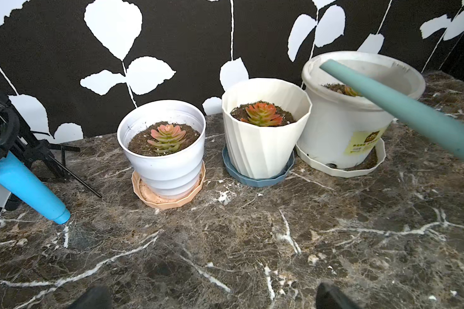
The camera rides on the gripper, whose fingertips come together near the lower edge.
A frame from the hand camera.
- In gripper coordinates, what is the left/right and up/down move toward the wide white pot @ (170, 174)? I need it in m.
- left: 0.059 metres / down: 0.048 metres
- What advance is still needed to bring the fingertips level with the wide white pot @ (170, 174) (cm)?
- 20.7 centimetres
